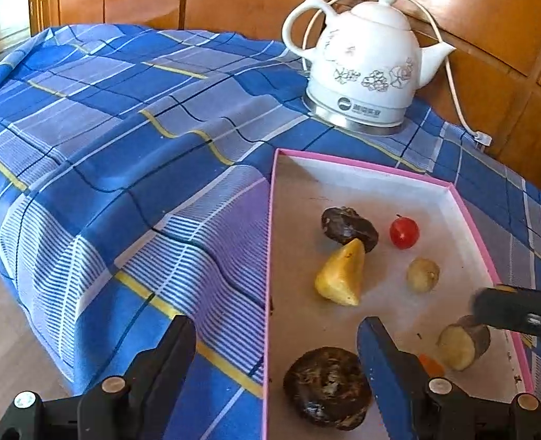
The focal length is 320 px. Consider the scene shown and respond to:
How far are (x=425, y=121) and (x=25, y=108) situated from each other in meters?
0.644

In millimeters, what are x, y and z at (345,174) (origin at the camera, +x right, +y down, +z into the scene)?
(70, -43, 293)

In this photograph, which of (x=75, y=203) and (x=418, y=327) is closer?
(x=418, y=327)

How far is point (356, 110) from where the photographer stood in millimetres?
383

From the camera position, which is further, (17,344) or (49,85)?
(17,344)

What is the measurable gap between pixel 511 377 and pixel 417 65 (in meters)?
0.365

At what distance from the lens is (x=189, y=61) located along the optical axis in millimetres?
511

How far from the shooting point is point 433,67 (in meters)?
0.358

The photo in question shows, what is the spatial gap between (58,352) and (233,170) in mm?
219

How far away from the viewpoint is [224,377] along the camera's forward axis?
16.7cm

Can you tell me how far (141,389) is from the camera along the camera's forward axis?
0.068 m

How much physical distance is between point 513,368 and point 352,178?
0.720 ft

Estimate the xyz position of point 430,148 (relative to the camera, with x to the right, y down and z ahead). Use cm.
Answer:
(22.7, -10.5, 41.1)

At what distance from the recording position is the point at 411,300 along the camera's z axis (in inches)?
8.59

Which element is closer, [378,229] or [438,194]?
[378,229]

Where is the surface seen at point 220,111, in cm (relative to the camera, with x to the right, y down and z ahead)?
(-6.0, -13.1, 36.9)

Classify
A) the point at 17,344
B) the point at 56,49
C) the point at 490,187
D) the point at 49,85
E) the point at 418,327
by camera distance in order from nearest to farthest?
the point at 418,327 → the point at 490,187 → the point at 49,85 → the point at 56,49 → the point at 17,344

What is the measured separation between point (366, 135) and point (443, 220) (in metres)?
0.161

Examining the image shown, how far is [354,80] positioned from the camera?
35.6 cm

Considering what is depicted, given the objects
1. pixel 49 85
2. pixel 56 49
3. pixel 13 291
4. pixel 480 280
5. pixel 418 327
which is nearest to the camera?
pixel 418 327

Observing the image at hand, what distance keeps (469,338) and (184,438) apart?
18.0 cm

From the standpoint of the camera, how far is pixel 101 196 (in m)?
0.246

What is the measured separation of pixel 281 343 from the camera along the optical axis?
18.4 cm
